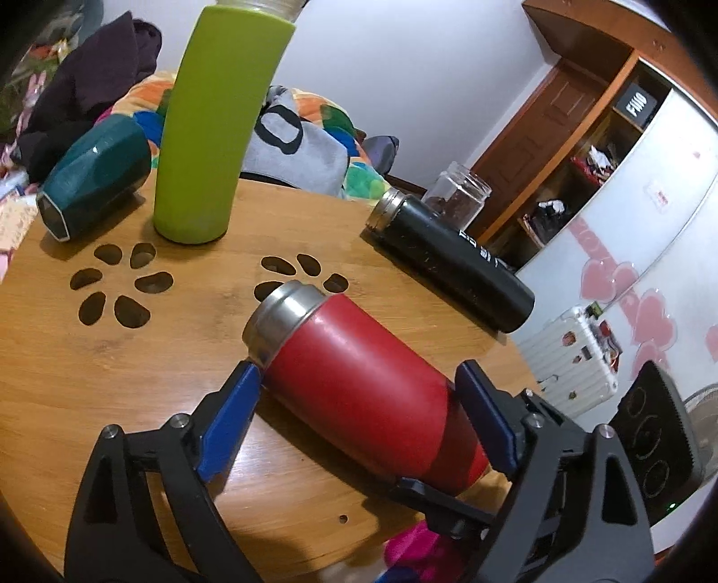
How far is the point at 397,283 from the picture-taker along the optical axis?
0.27m

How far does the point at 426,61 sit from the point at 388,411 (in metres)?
2.07

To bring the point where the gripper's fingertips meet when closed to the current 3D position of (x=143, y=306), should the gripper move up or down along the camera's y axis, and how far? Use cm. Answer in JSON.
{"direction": "up", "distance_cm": 2.5}

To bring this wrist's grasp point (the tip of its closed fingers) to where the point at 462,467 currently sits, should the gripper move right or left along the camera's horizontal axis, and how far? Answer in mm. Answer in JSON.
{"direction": "right", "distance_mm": 46}

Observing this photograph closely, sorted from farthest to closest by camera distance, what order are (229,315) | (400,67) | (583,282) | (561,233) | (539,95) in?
(539,95)
(400,67)
(561,233)
(583,282)
(229,315)

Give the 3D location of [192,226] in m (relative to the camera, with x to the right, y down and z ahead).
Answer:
(-0.115, -0.044, 0.162)

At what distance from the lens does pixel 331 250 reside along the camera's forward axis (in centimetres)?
25.0

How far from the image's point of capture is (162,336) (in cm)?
12.2

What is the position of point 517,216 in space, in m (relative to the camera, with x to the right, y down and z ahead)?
(0.905, -0.422, 1.353)

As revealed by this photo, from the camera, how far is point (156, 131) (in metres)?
0.40

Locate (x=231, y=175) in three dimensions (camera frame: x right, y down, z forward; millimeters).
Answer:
(-85, -76, 159)

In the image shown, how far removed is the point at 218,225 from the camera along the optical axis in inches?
7.06

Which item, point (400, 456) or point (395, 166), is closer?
point (400, 456)

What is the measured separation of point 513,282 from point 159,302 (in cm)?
32.0

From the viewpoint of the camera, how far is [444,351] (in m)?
0.23

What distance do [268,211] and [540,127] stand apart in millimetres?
2449

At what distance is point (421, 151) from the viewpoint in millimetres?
2034

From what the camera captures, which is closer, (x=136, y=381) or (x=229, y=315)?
(x=136, y=381)

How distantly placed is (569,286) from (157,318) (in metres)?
1.51

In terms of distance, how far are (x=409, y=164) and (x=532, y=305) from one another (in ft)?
7.04

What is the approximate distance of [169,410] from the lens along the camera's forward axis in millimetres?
101

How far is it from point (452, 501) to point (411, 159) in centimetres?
234.2

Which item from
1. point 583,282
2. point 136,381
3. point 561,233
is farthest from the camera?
point 561,233

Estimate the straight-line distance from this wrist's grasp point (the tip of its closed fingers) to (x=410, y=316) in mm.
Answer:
119

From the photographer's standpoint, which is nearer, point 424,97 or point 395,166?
point 424,97

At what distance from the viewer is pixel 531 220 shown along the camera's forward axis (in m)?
1.39

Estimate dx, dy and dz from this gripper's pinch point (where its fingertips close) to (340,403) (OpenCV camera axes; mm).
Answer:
(-7, 11, -26)
